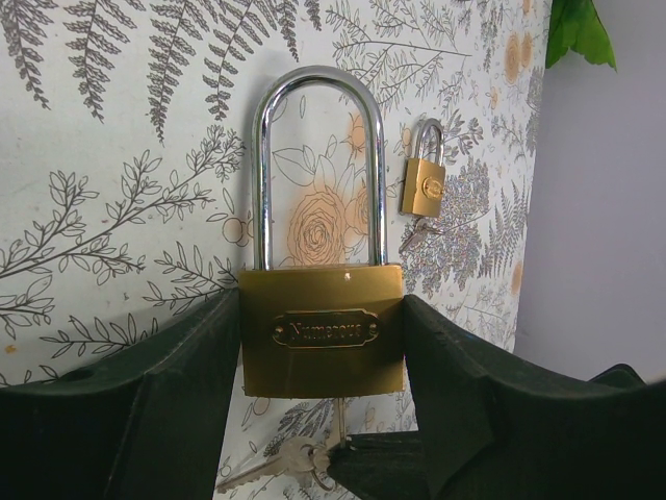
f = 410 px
Tell me how wide the brass padlock at 323,325 is. Use cm. Answer: roughly 4.6 cm
closer to camera: the tall silver shackle at 310,75 or the key at 292,460? Answer: the tall silver shackle
Guess the length of the brass padlock at 323,325. Use cm. Answer: roughly 11.4 cm
Depth reading at the brass padlock at 323,325 (cm)? Answer: roughly 13.7 cm
